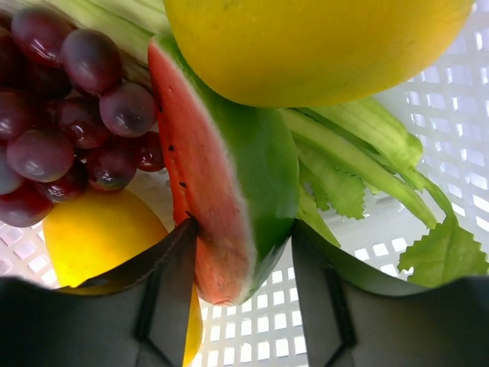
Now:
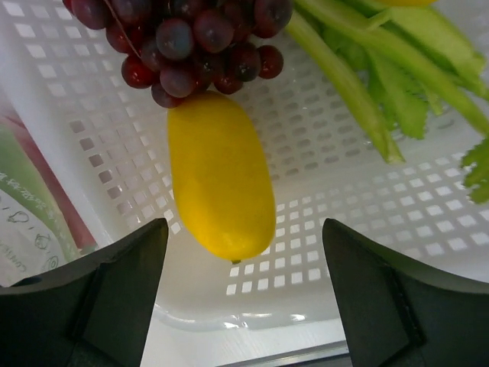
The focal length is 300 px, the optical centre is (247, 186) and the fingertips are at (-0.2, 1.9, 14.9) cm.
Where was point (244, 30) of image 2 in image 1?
[98, 136]
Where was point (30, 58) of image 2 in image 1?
out of view
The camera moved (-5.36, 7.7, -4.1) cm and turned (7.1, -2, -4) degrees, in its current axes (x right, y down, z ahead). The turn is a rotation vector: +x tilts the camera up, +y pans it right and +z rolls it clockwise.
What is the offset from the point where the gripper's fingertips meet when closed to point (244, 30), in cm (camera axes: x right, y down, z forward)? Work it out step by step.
In image 1: (98, 136)
Lens distortion: small
Corrected for the turn = (98, 136) rotated by (-7.1, 2, 4) degrees = (115, 165)
Disparity in y = 165 - 30 = 135 px
Pixels from centre = 165 - 186 = -21 px
Depth = (focal length × move down - pixels from centre × move ahead) / disparity = (300 × 7.7 - (-21) × (-4.1)) / 135 = (2310 - 86.1) / 135 = 2223.9 / 135 = 16.5 cm
Right of the camera = (x - centre x) × depth / focal length = (244 - 247) × 16.5 / 300 = -0.2 cm
Down from the camera = (y - centre y) × depth / focal length = (30 - 186) × 16.5 / 300 = -8.6 cm
From the fingertips = (right, down, depth) - fingertips = (-0.2, -8.6, 16.5) - (-0.2, 1.9, 14.9) = (0.0, -10.5, 1.6) cm
Is that point where the fingertips would close? no
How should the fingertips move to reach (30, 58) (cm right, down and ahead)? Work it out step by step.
In image 1: out of view, so can't triangulate
Depth ≈ 14.9 cm
Right of the camera ≈ -11.0 cm
Down from the camera ≈ -6.5 cm
From the fingertips = (right, down, depth) - fingertips = (-11.0, -6.5, 14.9) - (-0.2, 1.9, 14.9) = (-10.8, -8.4, 0.0) cm
Is that point where the fingertips would close? no
